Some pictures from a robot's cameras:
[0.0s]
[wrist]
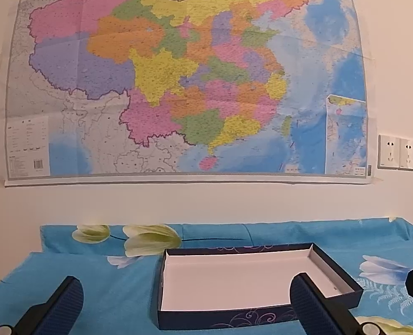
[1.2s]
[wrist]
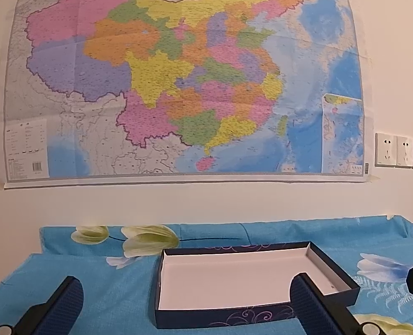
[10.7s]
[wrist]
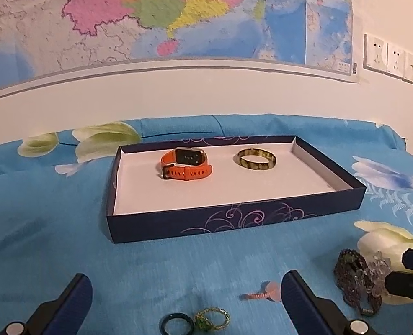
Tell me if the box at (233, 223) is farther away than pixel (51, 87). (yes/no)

no

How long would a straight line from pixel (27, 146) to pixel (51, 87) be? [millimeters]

Around 121 mm, point to point.

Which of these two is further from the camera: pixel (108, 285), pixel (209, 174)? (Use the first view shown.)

Pixel (209, 174), it's more distant.

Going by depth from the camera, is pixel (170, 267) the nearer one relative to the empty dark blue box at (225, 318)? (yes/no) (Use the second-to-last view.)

no

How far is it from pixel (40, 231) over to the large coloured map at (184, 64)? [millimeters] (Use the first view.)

The distance is about 498 mm.

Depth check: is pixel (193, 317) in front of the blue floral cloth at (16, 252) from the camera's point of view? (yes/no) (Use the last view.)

yes

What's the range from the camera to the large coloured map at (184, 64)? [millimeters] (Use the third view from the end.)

About 512 mm from the camera.

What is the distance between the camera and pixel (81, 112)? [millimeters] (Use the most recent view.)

Pixel (81, 112) sits about 429 mm away.

